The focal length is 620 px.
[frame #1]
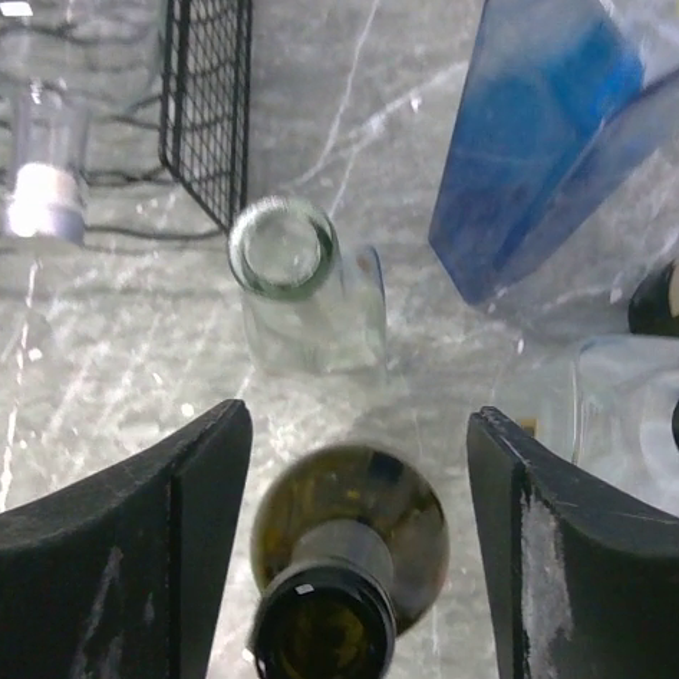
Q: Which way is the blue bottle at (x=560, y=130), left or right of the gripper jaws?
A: right
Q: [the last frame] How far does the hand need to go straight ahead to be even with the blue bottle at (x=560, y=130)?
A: 10 centimetres
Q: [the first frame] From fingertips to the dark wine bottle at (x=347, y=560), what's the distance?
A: 3 centimetres
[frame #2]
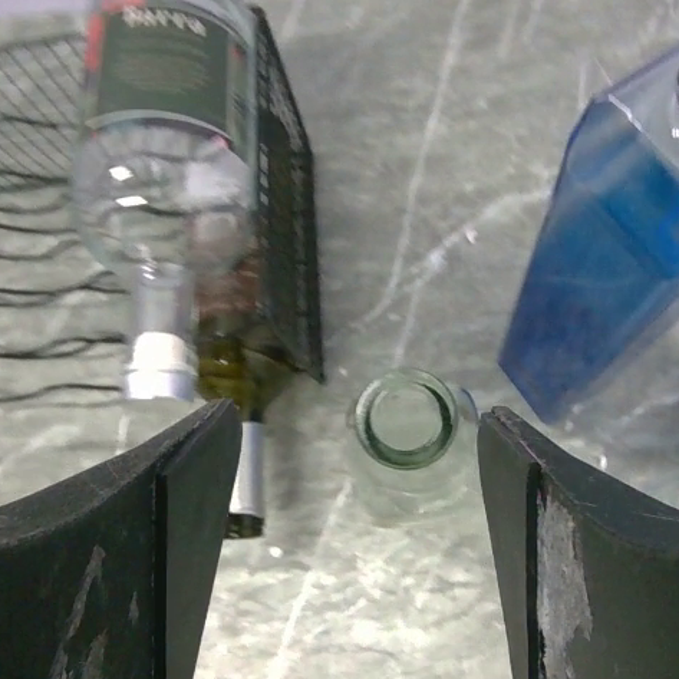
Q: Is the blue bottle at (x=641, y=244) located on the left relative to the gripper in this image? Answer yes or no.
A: no
